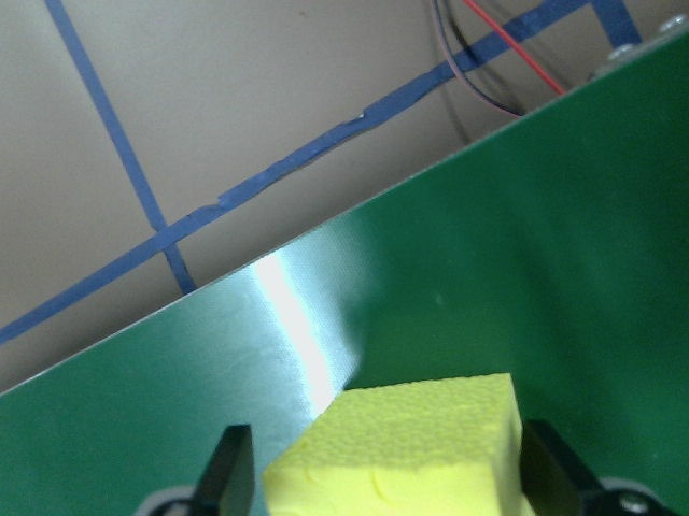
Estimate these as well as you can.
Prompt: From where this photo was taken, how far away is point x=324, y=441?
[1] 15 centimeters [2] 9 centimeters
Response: [1]

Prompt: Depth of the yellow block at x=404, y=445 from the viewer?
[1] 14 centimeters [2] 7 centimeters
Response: [1]

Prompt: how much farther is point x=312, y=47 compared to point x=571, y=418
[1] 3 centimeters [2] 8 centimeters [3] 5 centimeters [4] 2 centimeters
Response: [2]

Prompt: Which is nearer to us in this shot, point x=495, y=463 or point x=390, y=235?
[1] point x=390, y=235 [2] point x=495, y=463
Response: [2]

